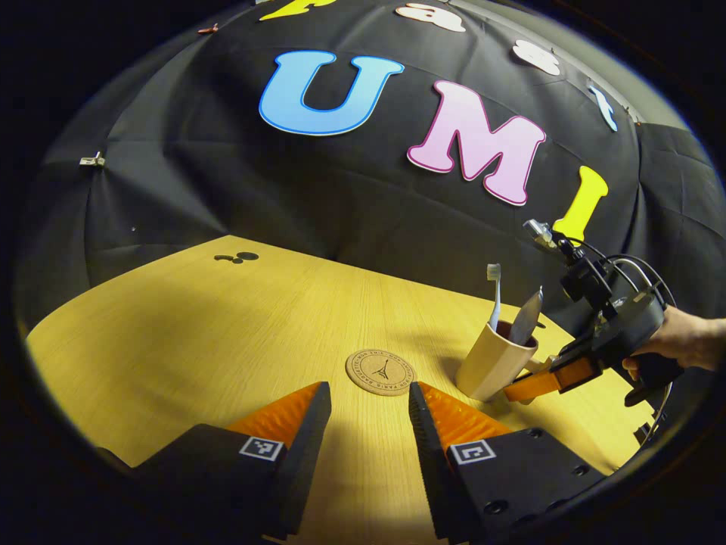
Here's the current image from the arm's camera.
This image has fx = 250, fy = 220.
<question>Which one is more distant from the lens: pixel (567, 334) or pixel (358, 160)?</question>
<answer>pixel (567, 334)</answer>
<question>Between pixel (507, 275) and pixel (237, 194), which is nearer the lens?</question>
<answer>pixel (237, 194)</answer>
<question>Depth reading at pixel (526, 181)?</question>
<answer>0.518 m</answer>
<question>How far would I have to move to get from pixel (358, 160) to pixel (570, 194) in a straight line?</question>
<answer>0.658 m</answer>
